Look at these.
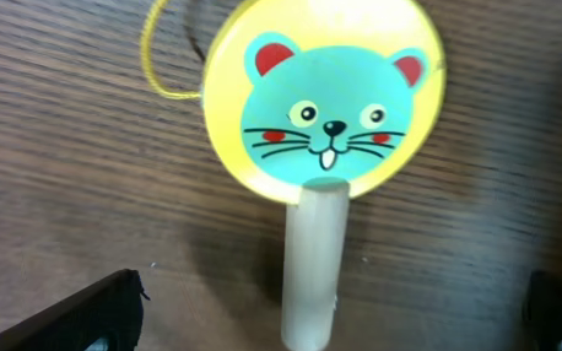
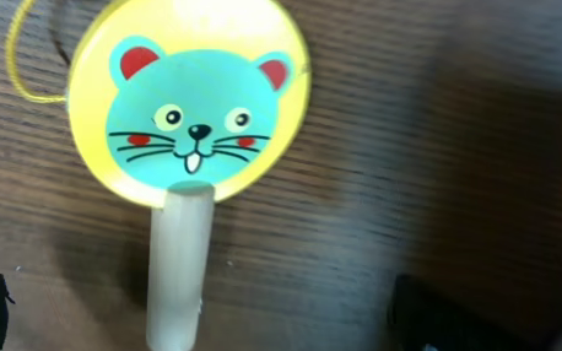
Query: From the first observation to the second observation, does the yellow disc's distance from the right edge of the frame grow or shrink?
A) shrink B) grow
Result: B) grow
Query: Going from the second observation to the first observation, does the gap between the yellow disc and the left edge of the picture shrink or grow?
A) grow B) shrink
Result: A) grow
